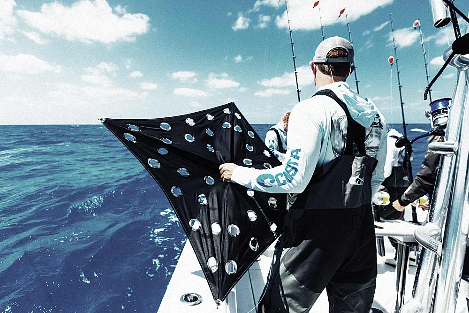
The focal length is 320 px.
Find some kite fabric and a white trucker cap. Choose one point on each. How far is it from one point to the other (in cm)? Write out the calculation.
Kite fabric: pixel (203, 190), depth ≈ 166.1 cm
White trucker cap: pixel (333, 45), depth ≈ 152.0 cm
Gap across the image ≈ 92.9 cm
Depth gap = 166.1 - 152.0 = 14.1 cm
Distance = √(gap across the image² + depth gap²) = √(92.9² + 14.1²) = 94.0 cm
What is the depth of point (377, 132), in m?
1.599
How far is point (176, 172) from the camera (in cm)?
165.4
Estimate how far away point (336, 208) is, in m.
1.458
